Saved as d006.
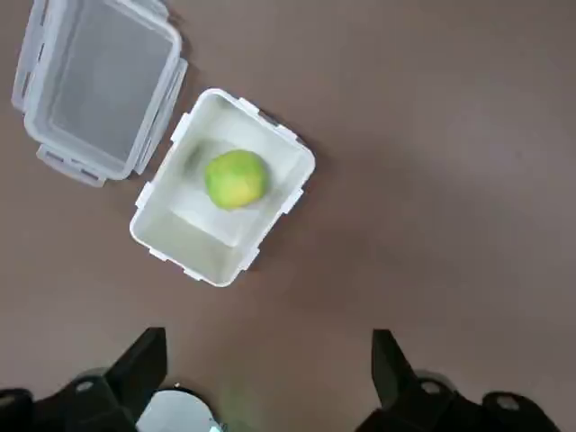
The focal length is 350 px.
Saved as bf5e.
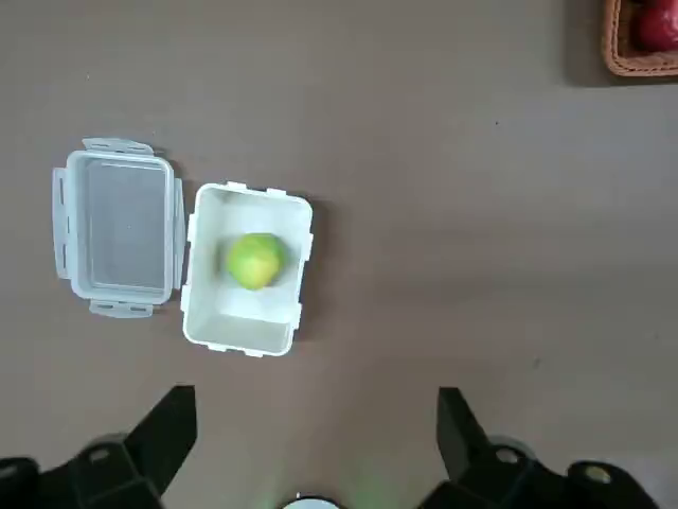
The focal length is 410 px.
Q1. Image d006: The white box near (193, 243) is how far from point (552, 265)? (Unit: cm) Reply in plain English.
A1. Point (552, 265) and the white box near (193, 243) sit about 56.8 centimetres from each other.

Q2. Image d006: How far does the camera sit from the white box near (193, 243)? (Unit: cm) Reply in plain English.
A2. Measured from the camera, the white box near (193, 243) is 50.7 centimetres away.

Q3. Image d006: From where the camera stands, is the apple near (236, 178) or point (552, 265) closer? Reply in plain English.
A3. In the comparison between the apple near (236, 178) and point (552, 265), the closer to the camera is the apple near (236, 178).

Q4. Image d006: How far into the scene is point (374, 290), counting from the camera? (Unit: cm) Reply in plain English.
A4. Measured from the camera, point (374, 290) is 58.2 centimetres away.

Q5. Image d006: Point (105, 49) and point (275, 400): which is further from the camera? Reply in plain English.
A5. Ranking point (105, 49) and point (275, 400) by depth, the farther comes out as point (275, 400).

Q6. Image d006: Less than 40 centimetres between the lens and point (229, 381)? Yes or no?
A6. No

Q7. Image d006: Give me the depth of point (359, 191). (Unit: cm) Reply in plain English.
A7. Point (359, 191) sits 52.0 centimetres from the camera.

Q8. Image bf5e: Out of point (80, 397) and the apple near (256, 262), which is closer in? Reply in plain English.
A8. Between point (80, 397) and the apple near (256, 262), the one more in the foreground is the apple near (256, 262).

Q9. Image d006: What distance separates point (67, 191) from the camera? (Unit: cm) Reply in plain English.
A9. The depth at point (67, 191) is 53.0 centimetres.

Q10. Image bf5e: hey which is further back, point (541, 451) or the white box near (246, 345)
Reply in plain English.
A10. As for point (541, 451) and the white box near (246, 345), the farther away is point (541, 451).

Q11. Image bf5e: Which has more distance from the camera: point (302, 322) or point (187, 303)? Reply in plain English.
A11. Of point (187, 303) and point (302, 322), the more remote from the camera is point (302, 322).

